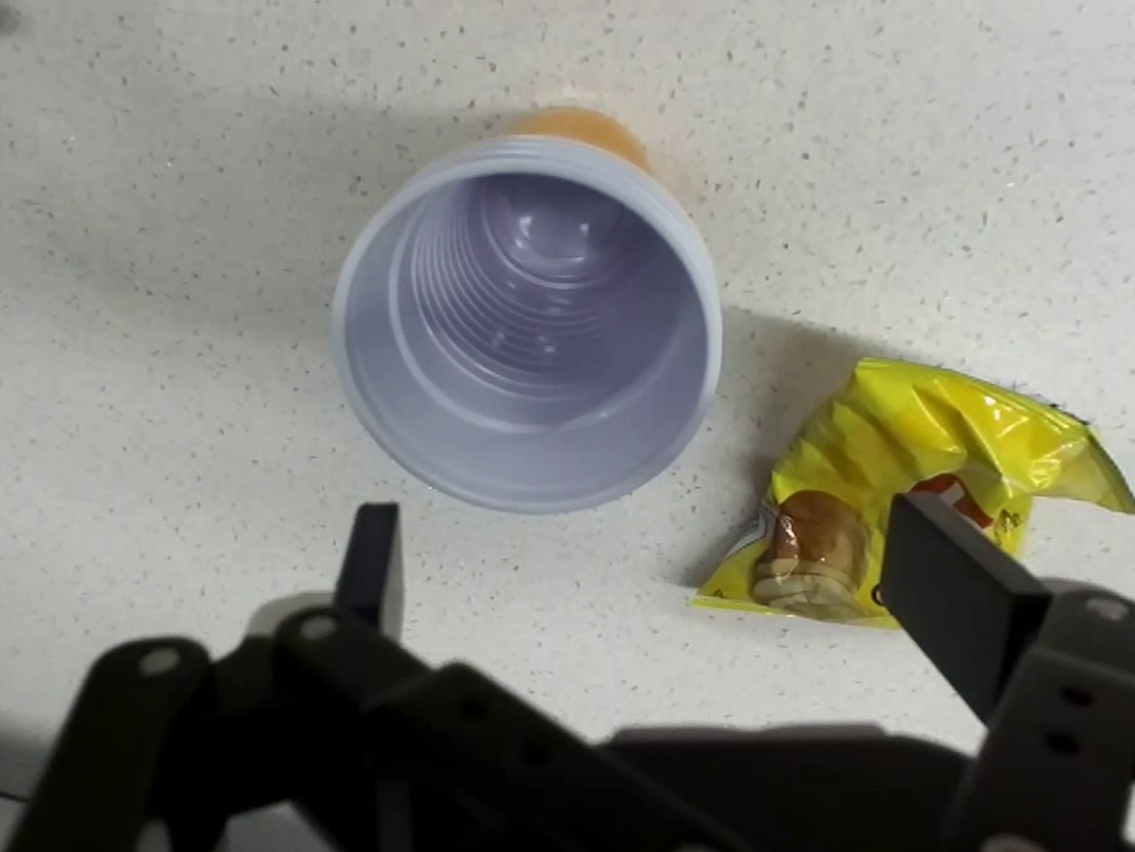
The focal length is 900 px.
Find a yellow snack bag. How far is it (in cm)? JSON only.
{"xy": [923, 429], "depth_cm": 27.7}
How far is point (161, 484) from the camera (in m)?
0.427
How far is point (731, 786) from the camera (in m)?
0.089
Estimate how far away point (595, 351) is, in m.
0.279
